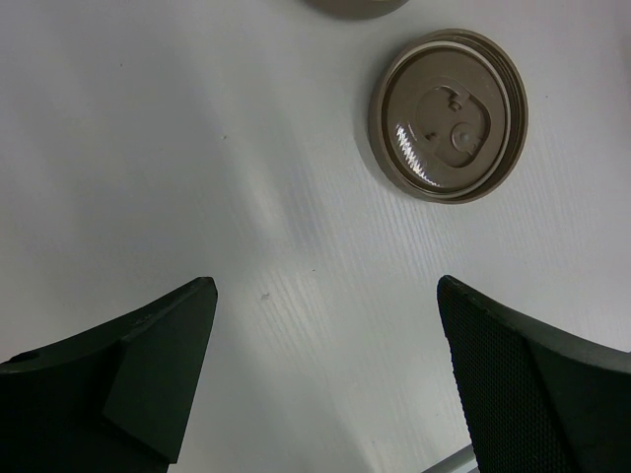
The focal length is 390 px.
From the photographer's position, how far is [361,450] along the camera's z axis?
29.3 cm

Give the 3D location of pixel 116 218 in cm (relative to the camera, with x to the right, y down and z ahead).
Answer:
(-12.2, -1.1, 22.9)

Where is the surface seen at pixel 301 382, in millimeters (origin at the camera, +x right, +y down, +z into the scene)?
(-14, 104, 273)

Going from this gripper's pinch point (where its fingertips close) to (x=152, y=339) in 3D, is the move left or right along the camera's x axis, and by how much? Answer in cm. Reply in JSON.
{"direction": "left", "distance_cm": 4.4}

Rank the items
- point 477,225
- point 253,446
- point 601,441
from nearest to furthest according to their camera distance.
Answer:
point 601,441 → point 253,446 → point 477,225

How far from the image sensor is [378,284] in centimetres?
27.8

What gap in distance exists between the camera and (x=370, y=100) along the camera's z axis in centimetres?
25.9

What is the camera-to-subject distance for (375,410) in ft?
0.956

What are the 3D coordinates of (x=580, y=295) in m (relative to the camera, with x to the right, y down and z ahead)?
(0.224, 0.050, 0.328)

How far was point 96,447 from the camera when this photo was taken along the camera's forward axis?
76 mm

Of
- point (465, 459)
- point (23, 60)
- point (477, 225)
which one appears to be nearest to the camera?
point (23, 60)

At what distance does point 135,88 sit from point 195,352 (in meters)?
0.171

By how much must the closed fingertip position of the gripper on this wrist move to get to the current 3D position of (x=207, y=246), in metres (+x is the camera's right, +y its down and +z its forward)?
(-0.073, -0.013, 0.095)

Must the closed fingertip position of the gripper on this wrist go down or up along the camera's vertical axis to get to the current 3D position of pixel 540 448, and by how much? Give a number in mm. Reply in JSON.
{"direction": "down", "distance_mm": 24}

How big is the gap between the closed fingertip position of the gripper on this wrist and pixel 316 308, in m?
0.124

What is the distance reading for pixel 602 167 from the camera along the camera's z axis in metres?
0.317

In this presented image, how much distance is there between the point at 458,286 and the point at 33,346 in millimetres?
242

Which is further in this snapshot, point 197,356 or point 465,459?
point 465,459

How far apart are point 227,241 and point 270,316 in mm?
59

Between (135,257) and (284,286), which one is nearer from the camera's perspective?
(135,257)

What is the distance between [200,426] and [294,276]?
0.119 m

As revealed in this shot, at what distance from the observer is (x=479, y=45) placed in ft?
0.865

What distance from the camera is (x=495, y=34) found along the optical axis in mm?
278

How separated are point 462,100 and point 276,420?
26.2cm

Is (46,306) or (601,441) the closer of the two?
(601,441)

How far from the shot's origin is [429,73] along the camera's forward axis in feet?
0.857
